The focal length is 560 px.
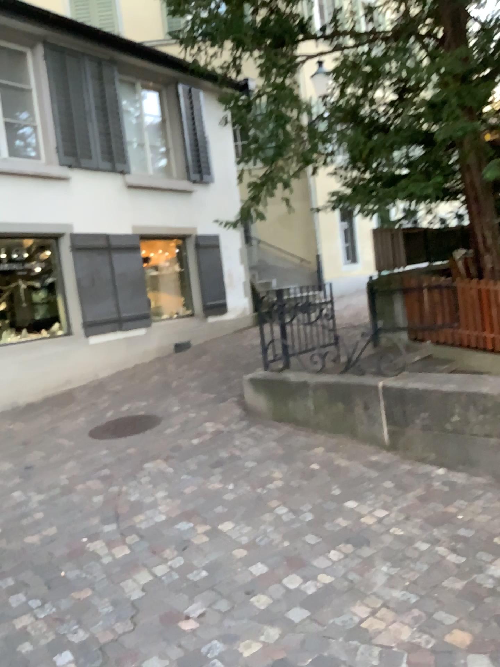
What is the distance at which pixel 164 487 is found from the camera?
394 centimetres

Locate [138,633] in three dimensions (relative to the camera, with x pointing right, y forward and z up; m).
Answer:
(-0.48, 2.41, -1.32)

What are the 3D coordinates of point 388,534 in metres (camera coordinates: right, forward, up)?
(0.76, 3.06, -1.13)

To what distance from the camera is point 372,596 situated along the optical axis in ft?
8.28

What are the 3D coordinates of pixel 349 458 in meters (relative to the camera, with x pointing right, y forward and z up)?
(0.75, 4.19, -0.99)

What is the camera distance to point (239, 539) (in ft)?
10.3

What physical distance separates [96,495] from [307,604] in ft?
6.35

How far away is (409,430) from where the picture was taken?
4219 mm

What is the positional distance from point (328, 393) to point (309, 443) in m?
0.49

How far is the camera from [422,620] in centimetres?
235

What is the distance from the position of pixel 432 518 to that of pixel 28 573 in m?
2.23

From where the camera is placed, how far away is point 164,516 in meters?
3.50

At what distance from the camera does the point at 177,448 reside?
473cm

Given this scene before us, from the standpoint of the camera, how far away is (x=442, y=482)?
369 centimetres

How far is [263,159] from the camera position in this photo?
13.9 feet

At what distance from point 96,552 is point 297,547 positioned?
1.12 metres
